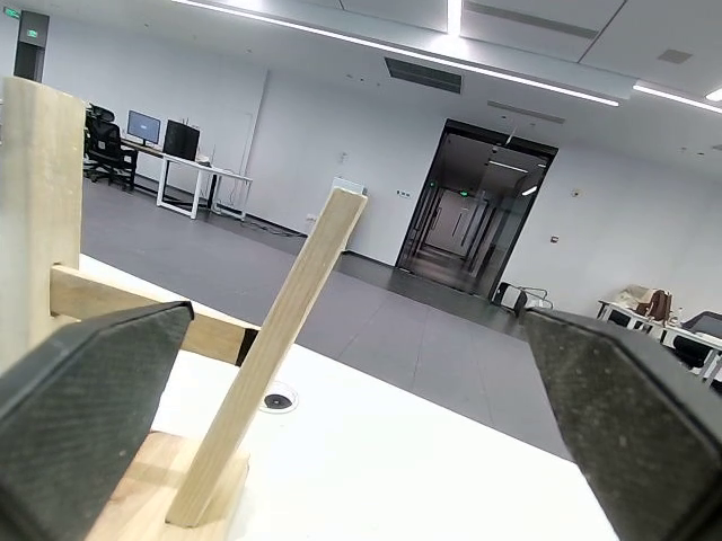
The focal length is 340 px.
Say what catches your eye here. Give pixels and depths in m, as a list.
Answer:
- upright legs (283, 349): 0.190 m

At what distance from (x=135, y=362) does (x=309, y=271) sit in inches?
4.55

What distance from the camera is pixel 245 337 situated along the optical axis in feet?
0.652

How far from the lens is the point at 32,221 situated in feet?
0.544

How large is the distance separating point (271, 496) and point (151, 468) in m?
0.085

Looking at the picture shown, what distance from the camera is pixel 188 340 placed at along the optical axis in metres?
0.196

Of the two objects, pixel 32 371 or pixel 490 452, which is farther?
pixel 490 452

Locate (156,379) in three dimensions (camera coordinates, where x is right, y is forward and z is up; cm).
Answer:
(-4.6, 7.8, -2.0)

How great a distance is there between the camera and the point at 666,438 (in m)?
0.051

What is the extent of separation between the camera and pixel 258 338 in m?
0.187

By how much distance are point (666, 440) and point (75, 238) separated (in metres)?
0.257

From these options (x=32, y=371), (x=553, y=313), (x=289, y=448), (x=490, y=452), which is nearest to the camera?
(x=32, y=371)

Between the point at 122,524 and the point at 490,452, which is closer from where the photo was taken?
the point at 122,524

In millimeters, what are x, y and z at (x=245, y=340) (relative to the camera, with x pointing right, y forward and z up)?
(-66, 199, -30)

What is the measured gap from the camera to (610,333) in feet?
0.208

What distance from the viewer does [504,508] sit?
1.059ft

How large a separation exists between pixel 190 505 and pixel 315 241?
16.7cm

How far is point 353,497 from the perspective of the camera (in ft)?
0.913
